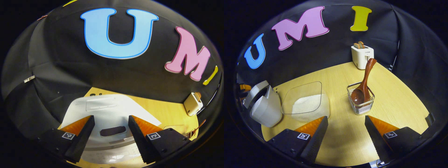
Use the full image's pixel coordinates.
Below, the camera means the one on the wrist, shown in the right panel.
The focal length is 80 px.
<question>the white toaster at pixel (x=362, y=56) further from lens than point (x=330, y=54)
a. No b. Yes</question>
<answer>a</answer>
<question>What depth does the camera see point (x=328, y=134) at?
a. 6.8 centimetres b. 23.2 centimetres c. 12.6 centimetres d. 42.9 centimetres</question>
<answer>b</answer>
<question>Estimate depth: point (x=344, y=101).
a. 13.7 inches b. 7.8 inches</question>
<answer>a</answer>
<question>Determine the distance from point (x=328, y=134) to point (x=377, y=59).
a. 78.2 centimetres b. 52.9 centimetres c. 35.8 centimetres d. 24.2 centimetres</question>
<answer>a</answer>
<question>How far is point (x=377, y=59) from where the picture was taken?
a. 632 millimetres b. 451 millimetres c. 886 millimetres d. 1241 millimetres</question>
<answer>a</answer>
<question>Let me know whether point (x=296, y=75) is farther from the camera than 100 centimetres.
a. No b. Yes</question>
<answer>a</answer>
